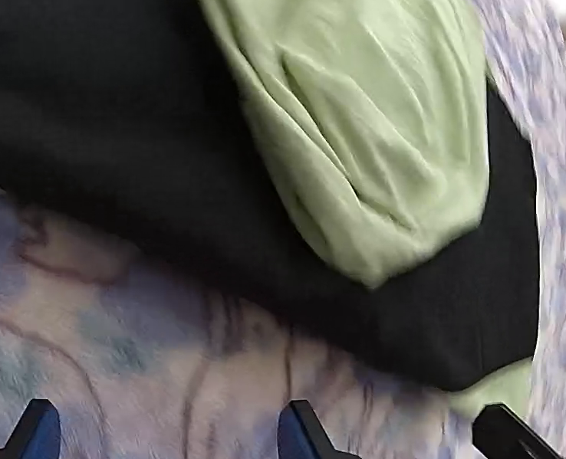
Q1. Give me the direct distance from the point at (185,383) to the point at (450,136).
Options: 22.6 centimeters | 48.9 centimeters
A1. 22.6 centimeters

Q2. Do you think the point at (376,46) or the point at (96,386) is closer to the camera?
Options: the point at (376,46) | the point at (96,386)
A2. the point at (96,386)

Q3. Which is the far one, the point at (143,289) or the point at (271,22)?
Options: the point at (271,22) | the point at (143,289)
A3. the point at (271,22)

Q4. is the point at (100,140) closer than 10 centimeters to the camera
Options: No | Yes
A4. No

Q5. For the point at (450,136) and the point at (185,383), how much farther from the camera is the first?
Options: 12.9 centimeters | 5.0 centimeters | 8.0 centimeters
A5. 12.9 centimeters

